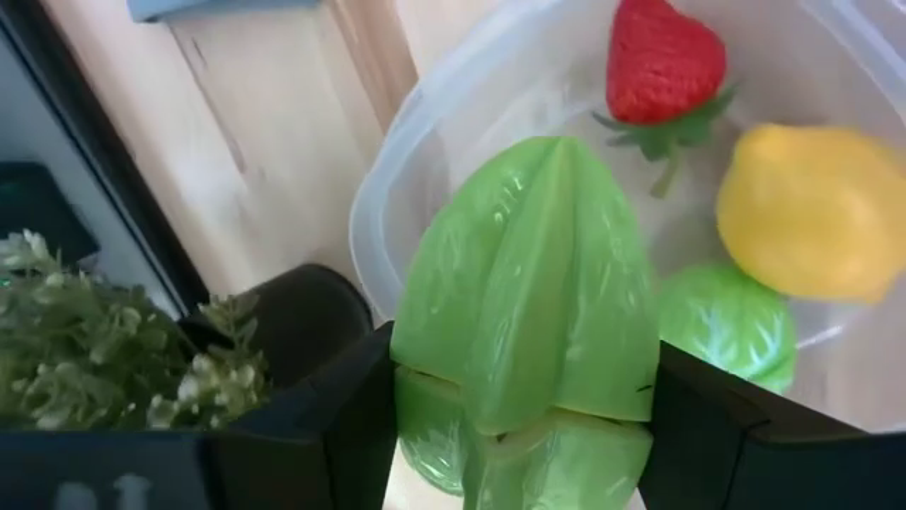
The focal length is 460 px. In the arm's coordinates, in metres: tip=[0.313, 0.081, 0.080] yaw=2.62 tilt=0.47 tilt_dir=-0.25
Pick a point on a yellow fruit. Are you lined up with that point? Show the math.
Yellow fruit: pixel (813, 189)
Spot straight below the gripper: (500, 339)
Offset right in the image ≈ 0.061 m
Offset up in the image ≈ 0.033 m
Image right, in the arm's axes = (cos(yaw), sin(yaw)) = (cos(2.62), sin(2.62)) = (-0.867, 0.498)
Image up, in the arm's axes = (-sin(yaw), cos(yaw)) = (-0.498, -0.867)
Move = offset right × image right + offset up × image up = 0.061 × (-0.867, 0.498) + 0.033 × (-0.498, -0.867) = (-0.069, 0.002) m
Target = tip + move = (0.313, 0.081) + (-0.069, 0.002) = (0.244, 0.083) m
Distance to move = √((-0.069)² + 0.002²) = 0.069 m
Lined up (within 0.02 m)? 0.069 ≥ 0.02, so no
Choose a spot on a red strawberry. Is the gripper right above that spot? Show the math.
Red strawberry: pixel (668, 54)
Spot straight below the gripper: (500, 339)
Offset right in the image ≈ 0.023 m
Offset up in the image ≈ 0.060 m
Image right, in the arm's axes = (cos(yaw), sin(yaw)) = (cos(2.62), sin(2.62)) = (-0.867, 0.498)
Image up, in the arm's axes = (-sin(yaw), cos(yaw)) = (-0.498, -0.867)
Move = offset right × image right + offset up × image up = 0.023 × (-0.867, 0.498) + 0.060 × (-0.498, -0.867) = (-0.050, -0.041) m
Target = tip + move = (0.313, 0.081) + (-0.050, -0.041) = (0.263, 0.040) m
Distance to move = √((-0.050)² + (-0.041)²) = 0.065 m
Lined up (within 0.02 m)? 0.065 ≥ 0.02, so no
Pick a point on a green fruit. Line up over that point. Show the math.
Green fruit: pixel (725, 319)
Spot straight below the gripper: (500, 339)
Offset right in the image ≈ 0.051 m
Offset up in the image ≈ -0.009 m (measured in the arm's xy plane; from this camera angle, the point appears above the landing spot)
Image right, in the arm's axes = (cos(yaw), sin(yaw)) = (cos(2.62), sin(2.62)) = (-0.867, 0.498)
Image up, in the arm's axes = (-sin(yaw), cos(yaw)) = (-0.498, -0.867)
Move = offset right × image right + offset up × image up = 0.051 × (-0.867, 0.498) + (-0.009) × (-0.498, -0.867) = (-0.040, 0.033) m
Target = tip + move = (0.313, 0.081) + (-0.040, 0.033) = (0.273, 0.114) m
Distance to move = √((-0.040)² + 0.033²) = 0.052 m
Lined up before the move (within 0.02 m)? 0.052 ≥ 0.02, so no
